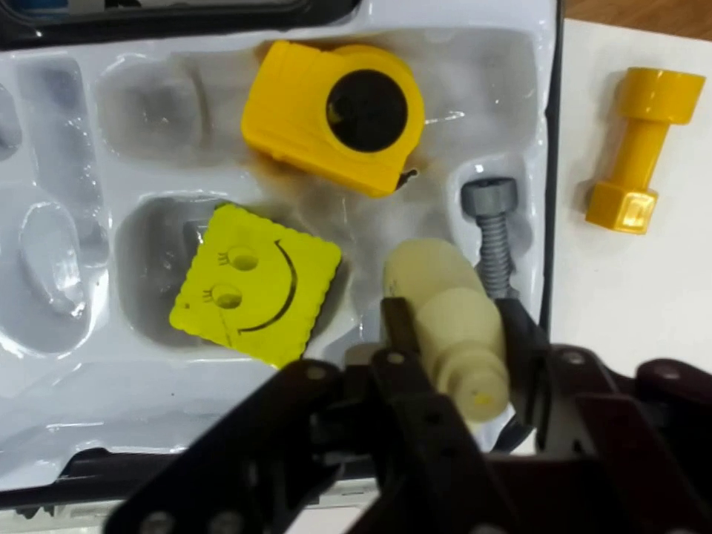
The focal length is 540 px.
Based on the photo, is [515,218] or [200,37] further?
[515,218]

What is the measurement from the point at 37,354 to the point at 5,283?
30mm

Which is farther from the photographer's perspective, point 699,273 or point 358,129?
point 699,273

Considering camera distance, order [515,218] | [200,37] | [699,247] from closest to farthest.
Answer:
[200,37], [515,218], [699,247]

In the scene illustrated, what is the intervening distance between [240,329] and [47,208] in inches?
3.37

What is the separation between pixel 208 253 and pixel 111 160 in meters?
0.046

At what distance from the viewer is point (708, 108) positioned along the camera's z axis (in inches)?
9.59

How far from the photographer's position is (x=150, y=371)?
0.740ft

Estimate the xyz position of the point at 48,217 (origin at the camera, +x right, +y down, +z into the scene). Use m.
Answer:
(-0.115, -0.019, 0.204)

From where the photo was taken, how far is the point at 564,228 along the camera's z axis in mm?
260

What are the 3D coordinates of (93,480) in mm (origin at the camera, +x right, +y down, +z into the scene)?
(-115, 93, 237)

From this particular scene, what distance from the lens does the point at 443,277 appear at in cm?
16.6

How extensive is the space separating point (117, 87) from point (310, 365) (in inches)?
5.13

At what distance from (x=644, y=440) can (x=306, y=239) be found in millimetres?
133

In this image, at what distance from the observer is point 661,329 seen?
0.280 m

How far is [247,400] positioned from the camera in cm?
11.1

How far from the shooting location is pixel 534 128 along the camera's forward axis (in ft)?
0.650

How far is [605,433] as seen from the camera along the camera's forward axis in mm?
93

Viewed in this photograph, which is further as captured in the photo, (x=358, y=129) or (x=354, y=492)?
(x=354, y=492)

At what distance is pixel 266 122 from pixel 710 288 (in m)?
0.233

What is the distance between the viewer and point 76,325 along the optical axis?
21.8cm

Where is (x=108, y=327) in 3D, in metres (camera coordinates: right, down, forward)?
(-0.097, 0.024, 0.213)

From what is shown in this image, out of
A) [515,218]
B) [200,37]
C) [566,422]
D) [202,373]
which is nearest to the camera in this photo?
[566,422]
